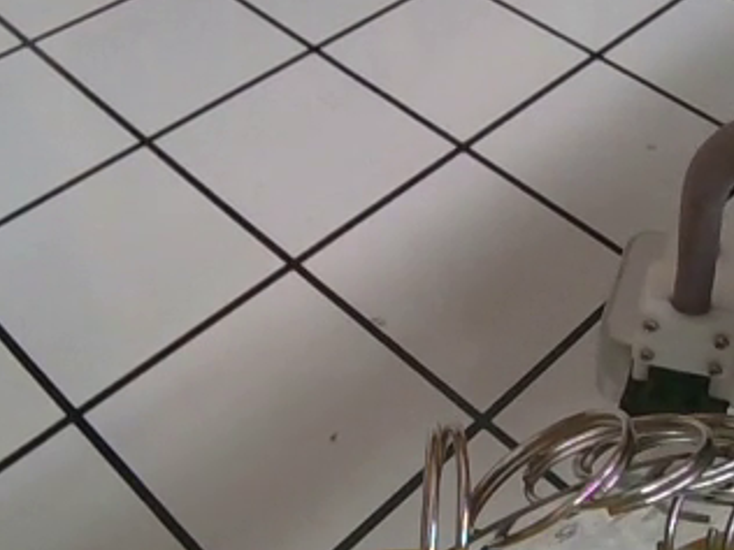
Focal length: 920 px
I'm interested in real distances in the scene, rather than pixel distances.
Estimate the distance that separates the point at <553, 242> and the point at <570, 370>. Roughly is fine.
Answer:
63 mm or so.
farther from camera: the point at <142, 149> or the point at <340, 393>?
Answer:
My answer is the point at <142, 149>.
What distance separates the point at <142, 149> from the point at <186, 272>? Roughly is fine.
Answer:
About 76 mm.
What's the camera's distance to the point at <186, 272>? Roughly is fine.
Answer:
About 364 mm from the camera.
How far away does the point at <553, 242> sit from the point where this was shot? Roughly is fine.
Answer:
Somewhere near 374 mm.
